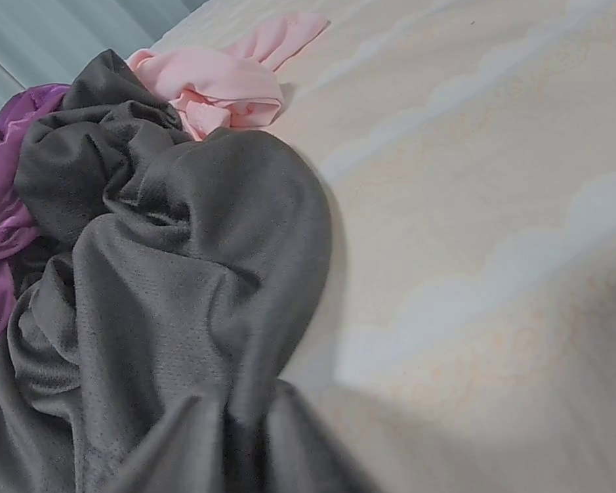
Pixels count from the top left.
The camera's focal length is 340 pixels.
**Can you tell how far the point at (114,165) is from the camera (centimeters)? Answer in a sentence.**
The estimated depth of the point at (114,165) from the camera is 15.4 cm.

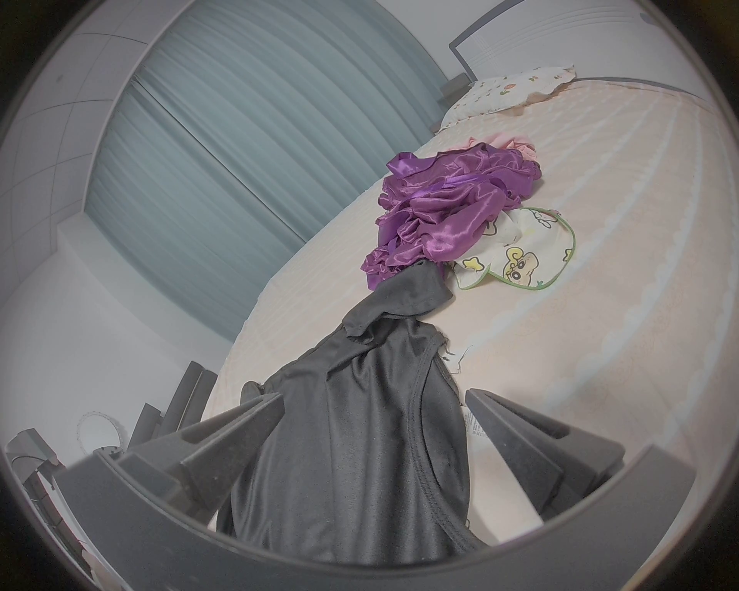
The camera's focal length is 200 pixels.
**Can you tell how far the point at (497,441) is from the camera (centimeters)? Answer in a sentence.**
The estimated depth of the point at (497,441) from the camera is 6.0 cm.

